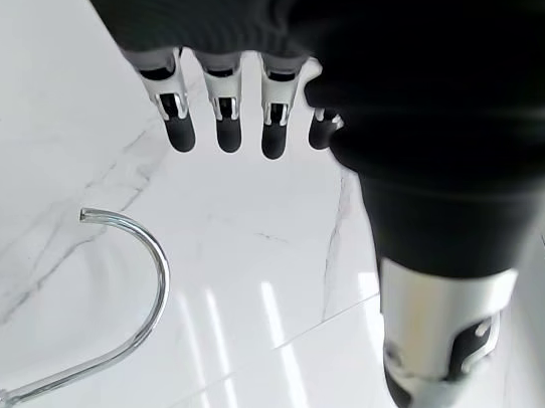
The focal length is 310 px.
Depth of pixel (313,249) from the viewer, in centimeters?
approximately 77.1 centimeters
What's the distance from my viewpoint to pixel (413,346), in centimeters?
approximately 7.4 centimeters
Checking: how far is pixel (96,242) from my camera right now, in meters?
approximately 0.533 meters
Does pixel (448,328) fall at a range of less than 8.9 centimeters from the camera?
yes
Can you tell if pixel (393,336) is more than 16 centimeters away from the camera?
no
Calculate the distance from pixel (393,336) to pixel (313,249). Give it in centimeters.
approximately 70.0 centimeters
